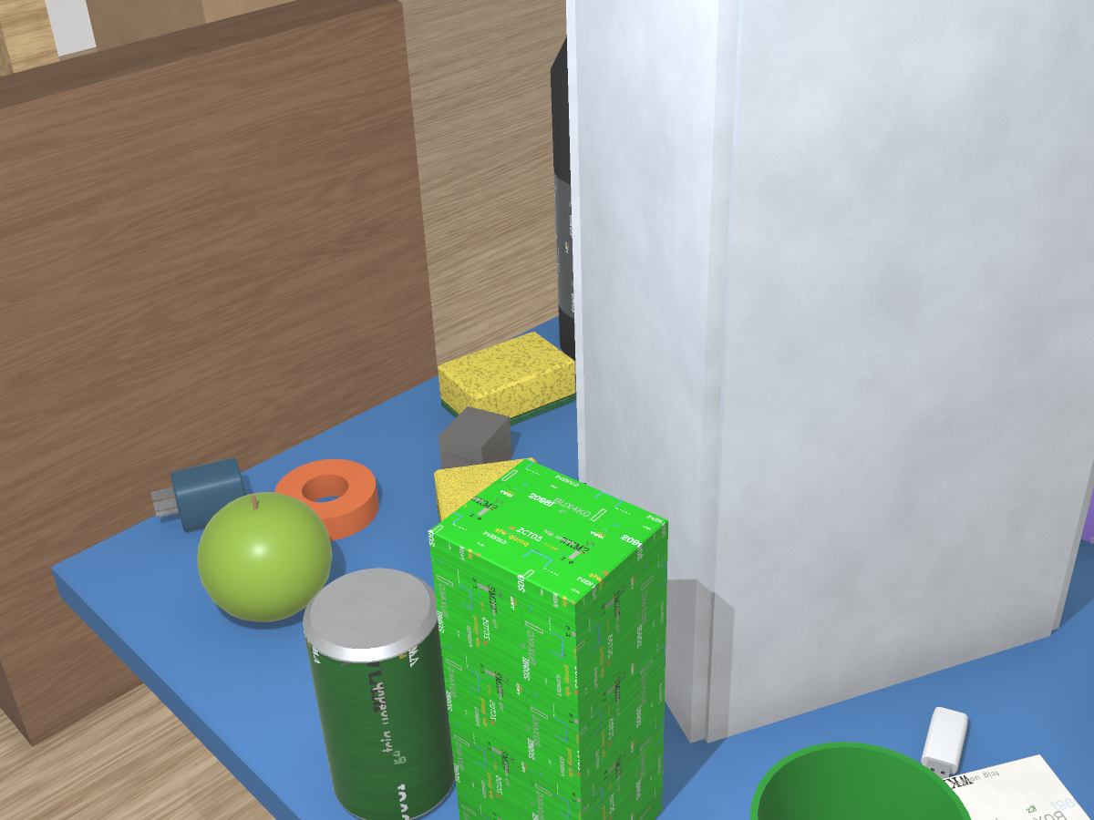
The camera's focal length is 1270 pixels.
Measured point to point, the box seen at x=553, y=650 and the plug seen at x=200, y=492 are 1.3ft apart.
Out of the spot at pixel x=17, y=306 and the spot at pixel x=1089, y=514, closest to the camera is the spot at pixel x=1089, y=514.
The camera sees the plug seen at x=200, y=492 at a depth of 2.8ft.
